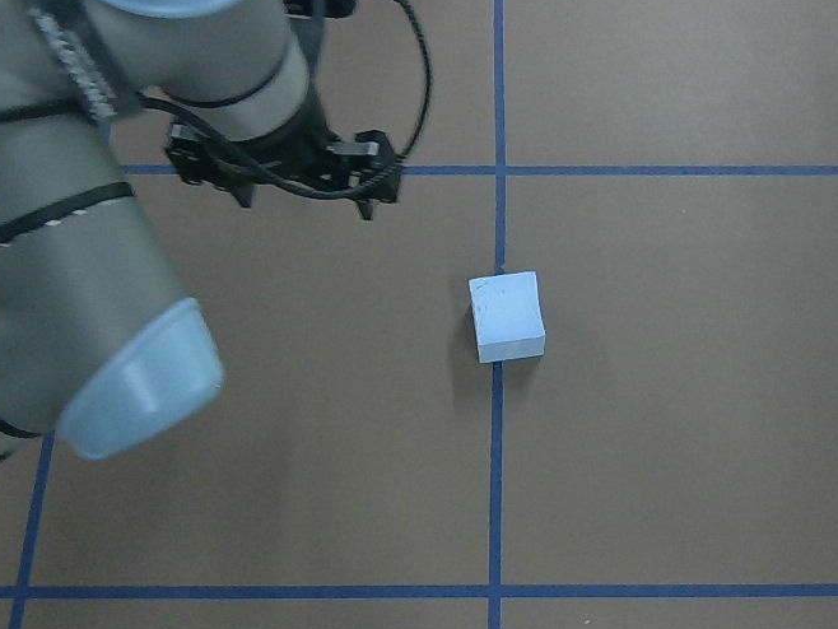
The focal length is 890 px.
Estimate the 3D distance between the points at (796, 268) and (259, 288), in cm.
51.9
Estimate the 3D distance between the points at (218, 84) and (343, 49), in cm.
53.4
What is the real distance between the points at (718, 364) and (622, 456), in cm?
12.6
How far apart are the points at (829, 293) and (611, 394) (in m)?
0.235
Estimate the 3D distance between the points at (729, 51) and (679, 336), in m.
0.325
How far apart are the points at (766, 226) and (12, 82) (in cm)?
68.8
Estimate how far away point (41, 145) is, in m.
0.377
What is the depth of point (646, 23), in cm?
96.9
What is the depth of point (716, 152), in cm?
90.7
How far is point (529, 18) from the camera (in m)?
0.969
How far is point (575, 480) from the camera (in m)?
0.792
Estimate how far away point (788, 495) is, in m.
0.790
